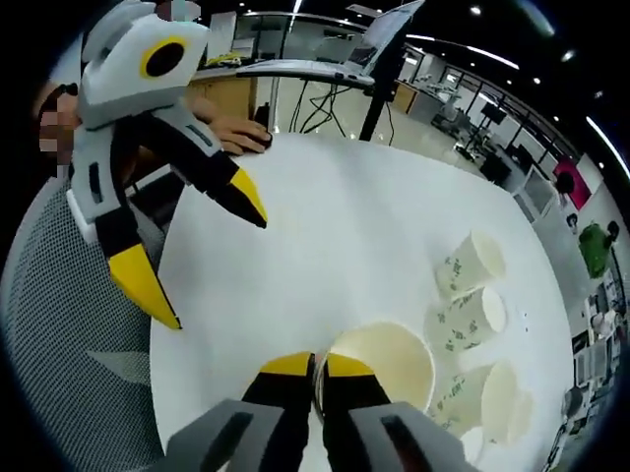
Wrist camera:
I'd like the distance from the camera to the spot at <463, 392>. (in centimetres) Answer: ~11.8 centimetres
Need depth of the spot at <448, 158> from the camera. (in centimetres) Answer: ~243.7 centimetres
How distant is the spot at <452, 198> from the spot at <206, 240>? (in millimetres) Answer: ~496 millimetres
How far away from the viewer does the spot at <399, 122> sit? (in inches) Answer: ~109.8 inches
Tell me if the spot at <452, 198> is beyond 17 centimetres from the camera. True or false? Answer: true
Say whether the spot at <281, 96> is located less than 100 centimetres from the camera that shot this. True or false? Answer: false
